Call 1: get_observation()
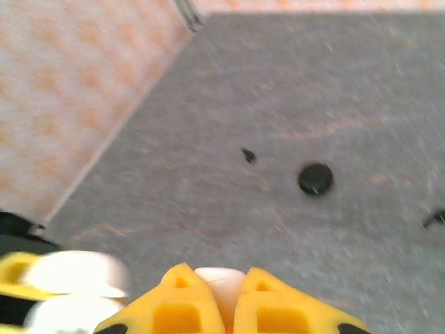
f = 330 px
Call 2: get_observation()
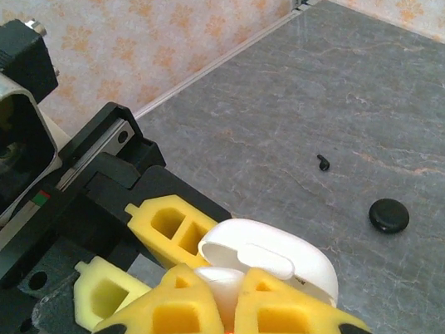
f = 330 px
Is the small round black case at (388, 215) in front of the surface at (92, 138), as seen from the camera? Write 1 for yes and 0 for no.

0

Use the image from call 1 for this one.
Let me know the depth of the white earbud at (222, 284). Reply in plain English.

It's about 3.2 inches away.

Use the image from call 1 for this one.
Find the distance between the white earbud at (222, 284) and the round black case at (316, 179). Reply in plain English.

I'd say 15.3 inches.

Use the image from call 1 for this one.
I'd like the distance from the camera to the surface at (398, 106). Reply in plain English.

Somewhere near 18.8 inches.

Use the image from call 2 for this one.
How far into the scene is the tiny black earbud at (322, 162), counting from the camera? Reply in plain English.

19.9 inches, roughly.

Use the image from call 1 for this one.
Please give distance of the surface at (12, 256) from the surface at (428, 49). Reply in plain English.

Approximately 23.7 inches.

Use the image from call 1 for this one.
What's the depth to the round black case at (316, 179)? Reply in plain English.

About 17.6 inches from the camera.

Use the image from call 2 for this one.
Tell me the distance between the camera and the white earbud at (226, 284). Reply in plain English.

Roughly 3.2 inches from the viewpoint.

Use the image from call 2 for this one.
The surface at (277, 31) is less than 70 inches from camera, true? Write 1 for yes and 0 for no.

1

